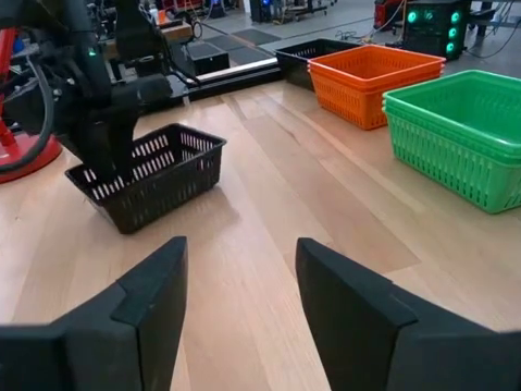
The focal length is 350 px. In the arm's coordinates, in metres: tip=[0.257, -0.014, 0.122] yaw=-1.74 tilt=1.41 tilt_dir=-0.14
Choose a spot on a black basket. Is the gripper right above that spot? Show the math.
Black basket: pixel (177, 151)
Where the gripper would land: below the image
Error right in the image ≈ -0.078 m
Error up in the image ≈ 0.342 m
Image right, in the arm's axes = (cos(yaw), sin(yaw)) = (cos(-1.74), sin(-1.74)) = (-0.168, -0.986)
Image up, in the arm's axes = (-sin(yaw), cos(yaw)) = (0.986, -0.168)
Move = error right * image right + error up * image up = -0.078 * (-0.168, -0.986) + 0.342 * (0.986, -0.168) = (0.350, 0.019) m
New position = tip + move = (0.257, -0.014) + (0.350, 0.019) = (0.607, 0.005) m
Length of the move = sqrt(0.350^2 + 0.019^2) = 0.351 m
Lined up (within 0.02 m)? 0.351 >= 0.02, so no
